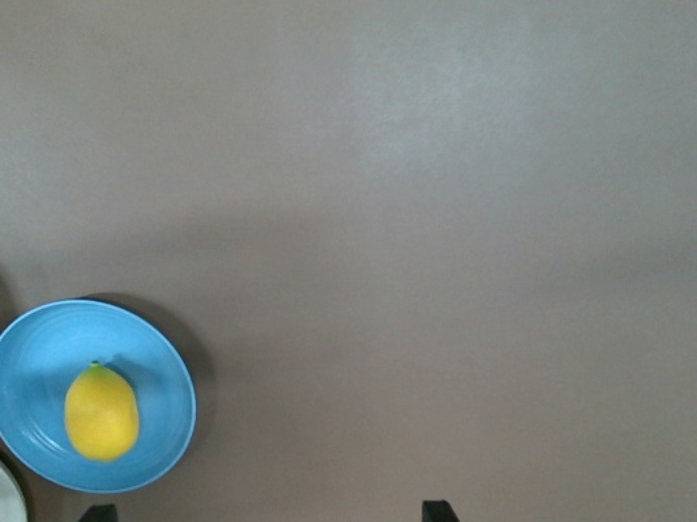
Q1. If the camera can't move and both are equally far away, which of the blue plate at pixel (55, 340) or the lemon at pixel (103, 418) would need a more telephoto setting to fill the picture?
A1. the lemon

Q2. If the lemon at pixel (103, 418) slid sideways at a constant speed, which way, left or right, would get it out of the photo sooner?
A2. left

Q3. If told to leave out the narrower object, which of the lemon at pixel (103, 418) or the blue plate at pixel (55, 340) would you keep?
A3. the blue plate

